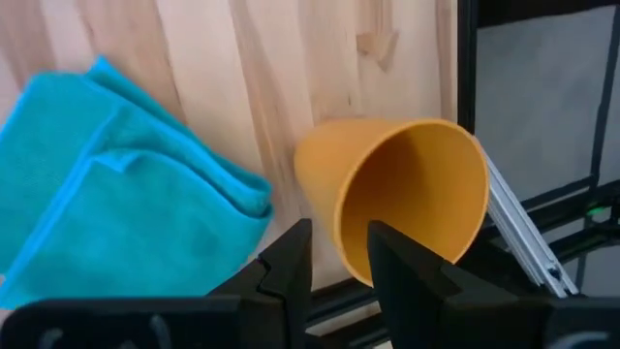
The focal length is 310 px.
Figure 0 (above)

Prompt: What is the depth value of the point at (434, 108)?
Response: The camera's distance to the point at (434, 108) comes out to 28.7 centimetres.

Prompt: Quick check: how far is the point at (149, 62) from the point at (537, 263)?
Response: The distance of the point at (149, 62) from the point at (537, 263) is about 33.6 centimetres.

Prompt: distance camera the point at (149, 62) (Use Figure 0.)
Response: The z-distance from the camera to the point at (149, 62) is 20.3 centimetres.

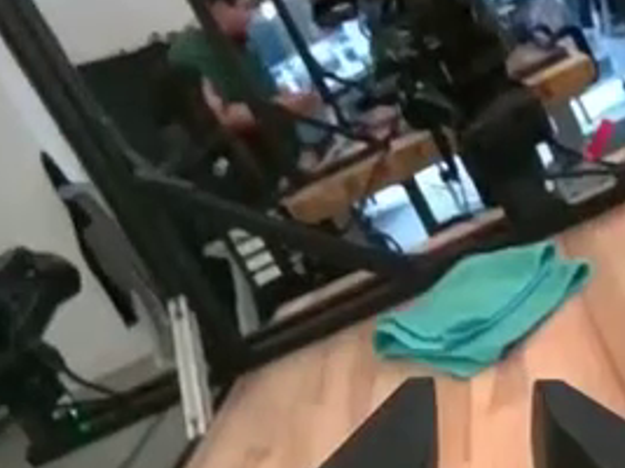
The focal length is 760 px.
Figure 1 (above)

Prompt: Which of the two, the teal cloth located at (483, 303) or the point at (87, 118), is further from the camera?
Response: Looking at the teal cloth located at (483, 303) and the point at (87, 118), the one further back is the point at (87, 118).

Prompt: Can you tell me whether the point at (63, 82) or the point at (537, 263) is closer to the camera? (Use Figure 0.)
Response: Comparing how far the point at (63, 82) and the point at (537, 263) are from the camera, the nearer is the point at (63, 82).

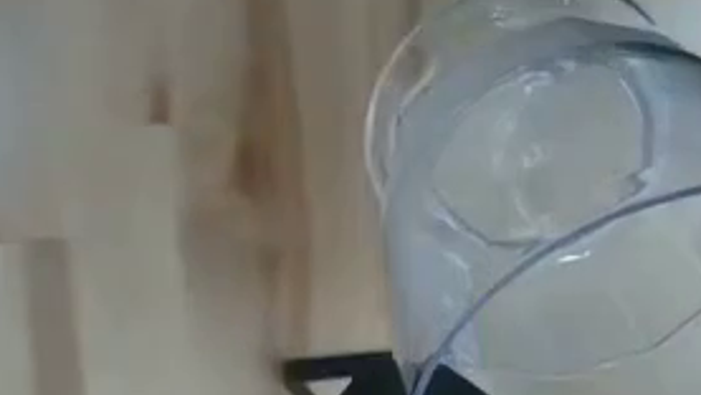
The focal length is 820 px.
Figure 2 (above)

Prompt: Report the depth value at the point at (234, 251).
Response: The point at (234, 251) lies at roughly 36.0 centimetres from the camera.

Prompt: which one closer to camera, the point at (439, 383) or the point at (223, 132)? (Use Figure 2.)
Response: When the point at (439, 383) and the point at (223, 132) are compared by distance to the camera, the closer is the point at (439, 383).

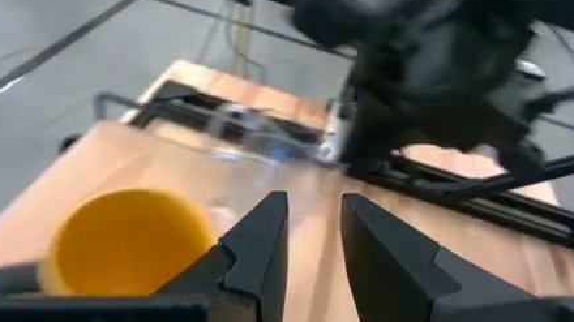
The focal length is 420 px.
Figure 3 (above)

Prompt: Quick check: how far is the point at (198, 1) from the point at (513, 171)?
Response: Between the point at (198, 1) and the point at (513, 171), the distance is 283.3 centimetres.

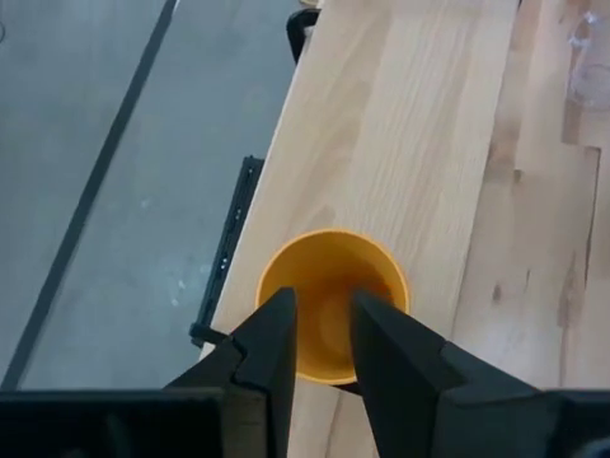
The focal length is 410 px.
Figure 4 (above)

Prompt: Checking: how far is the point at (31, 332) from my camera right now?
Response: In this image, the depth of the point at (31, 332) is roughly 146.5 centimetres.

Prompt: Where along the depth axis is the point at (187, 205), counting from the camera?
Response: The estimated depth of the point at (187, 205) from the camera is 149.2 centimetres.

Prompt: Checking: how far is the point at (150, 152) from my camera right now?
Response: The z-distance from the camera to the point at (150, 152) is 160.4 centimetres.

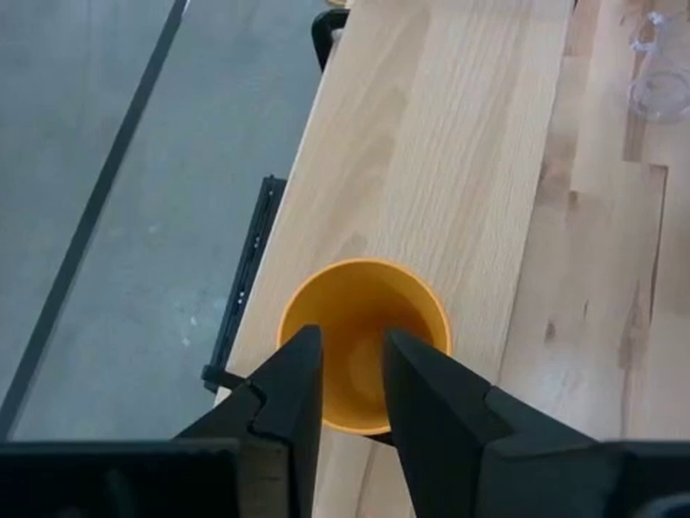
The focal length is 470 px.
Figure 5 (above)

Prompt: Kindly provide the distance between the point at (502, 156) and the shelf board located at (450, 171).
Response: The real-world distance between the point at (502, 156) and the shelf board located at (450, 171) is approximately 4.2 centimetres.

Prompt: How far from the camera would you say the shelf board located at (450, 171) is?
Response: Along the camera's viewing axis, the shelf board located at (450, 171) is 38.5 centimetres out.

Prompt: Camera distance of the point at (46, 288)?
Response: Seen from the camera, the point at (46, 288) lies at a depth of 152.5 centimetres.

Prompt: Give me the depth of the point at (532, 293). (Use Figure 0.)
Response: The depth of the point at (532, 293) is 26.3 centimetres.

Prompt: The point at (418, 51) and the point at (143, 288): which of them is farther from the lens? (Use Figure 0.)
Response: Between the point at (418, 51) and the point at (143, 288), the object deeper in the scene is the point at (418, 51).

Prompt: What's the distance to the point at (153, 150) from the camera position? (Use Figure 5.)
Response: Along the camera's viewing axis, the point at (153, 150) is 162.0 centimetres out.

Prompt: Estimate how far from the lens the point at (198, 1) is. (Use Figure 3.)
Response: Looking through the camera, the point at (198, 1) is about 277.8 centimetres away.

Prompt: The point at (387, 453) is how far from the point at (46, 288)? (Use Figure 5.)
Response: In the real scene, the point at (46, 288) and the point at (387, 453) are separated by 151.3 centimetres, point to point.

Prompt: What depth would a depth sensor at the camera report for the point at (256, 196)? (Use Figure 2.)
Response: The estimated depth of the point at (256, 196) from the camera is 36.2 centimetres.

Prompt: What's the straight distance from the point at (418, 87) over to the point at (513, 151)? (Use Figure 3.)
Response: The estimated distance from the point at (513, 151) to the point at (418, 87) is 8.0 centimetres.

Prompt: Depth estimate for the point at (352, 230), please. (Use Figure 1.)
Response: The distance from the camera to the point at (352, 230) is 175.1 centimetres.

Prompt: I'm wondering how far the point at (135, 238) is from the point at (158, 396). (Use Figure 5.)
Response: The distance from the point at (158, 396) to the point at (135, 238) is 53.5 centimetres.

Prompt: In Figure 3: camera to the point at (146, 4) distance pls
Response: The distance from the camera to the point at (146, 4) is 259.3 centimetres.

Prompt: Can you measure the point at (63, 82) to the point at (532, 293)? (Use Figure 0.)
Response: The 3D distance between the point at (63, 82) and the point at (532, 293) comes to 37.6 centimetres.

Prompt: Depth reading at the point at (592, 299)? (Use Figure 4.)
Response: In camera coordinates, the point at (592, 299) has a depth of 44.8 centimetres.

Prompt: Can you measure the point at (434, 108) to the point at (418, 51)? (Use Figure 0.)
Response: A straight line from the point at (434, 108) to the point at (418, 51) would be 5.3 centimetres long.

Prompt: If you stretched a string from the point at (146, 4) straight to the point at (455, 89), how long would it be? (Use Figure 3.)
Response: A string stretched from the point at (146, 4) to the point at (455, 89) would measure 275.3 centimetres.

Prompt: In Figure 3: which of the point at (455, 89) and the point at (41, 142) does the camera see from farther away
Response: Looking at the point at (455, 89) and the point at (41, 142), the one further back is the point at (41, 142).

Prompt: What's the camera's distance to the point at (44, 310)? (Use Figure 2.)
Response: Judging by eye, the point at (44, 310) is 33.6 centimetres from the camera.

